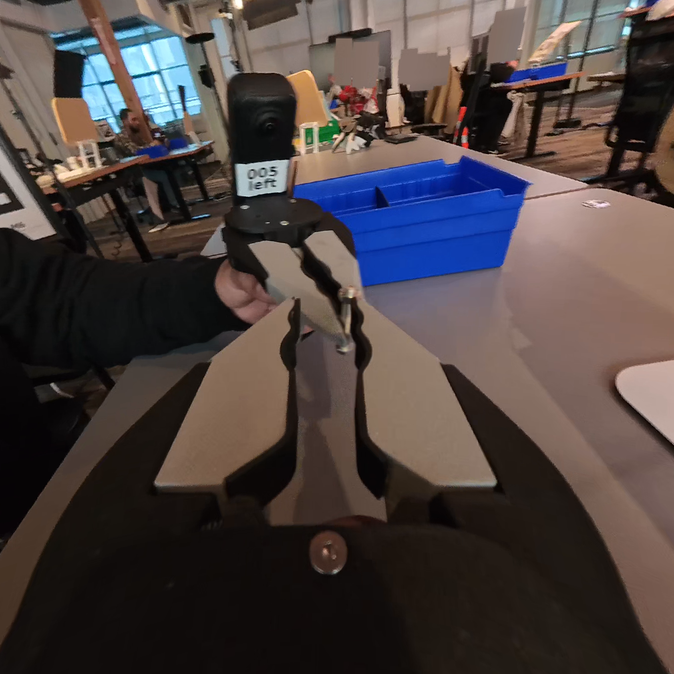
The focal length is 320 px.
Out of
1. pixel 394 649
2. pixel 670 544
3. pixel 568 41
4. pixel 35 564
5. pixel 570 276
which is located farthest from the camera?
pixel 568 41

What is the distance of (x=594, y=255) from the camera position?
41.1 cm

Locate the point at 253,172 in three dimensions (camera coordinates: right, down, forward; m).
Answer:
(-0.064, -0.124, 0.238)

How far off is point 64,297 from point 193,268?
17.2 cm

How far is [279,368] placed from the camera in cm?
9.2

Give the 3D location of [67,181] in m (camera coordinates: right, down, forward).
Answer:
(-1.478, -0.853, 1.695)

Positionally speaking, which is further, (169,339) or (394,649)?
(169,339)

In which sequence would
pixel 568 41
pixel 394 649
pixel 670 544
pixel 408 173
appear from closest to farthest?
1. pixel 394 649
2. pixel 670 544
3. pixel 408 173
4. pixel 568 41

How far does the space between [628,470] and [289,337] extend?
0.23m

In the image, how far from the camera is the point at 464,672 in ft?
0.13

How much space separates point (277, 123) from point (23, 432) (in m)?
0.43

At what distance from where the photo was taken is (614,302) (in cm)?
33.4

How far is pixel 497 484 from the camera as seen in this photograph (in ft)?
0.21

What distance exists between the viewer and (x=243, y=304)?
294 mm

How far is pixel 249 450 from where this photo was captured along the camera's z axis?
6.9 centimetres

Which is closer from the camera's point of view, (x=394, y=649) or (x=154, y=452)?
(x=394, y=649)

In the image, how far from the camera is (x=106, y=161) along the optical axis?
219.8 cm

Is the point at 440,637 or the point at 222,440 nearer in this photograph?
the point at 440,637

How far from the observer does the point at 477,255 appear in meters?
0.41

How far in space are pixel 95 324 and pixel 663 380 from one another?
0.53 meters

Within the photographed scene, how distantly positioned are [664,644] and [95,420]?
406 millimetres

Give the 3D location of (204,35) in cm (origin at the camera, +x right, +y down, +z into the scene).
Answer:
(-175.5, -397.7, 410.4)

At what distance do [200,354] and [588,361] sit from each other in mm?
375
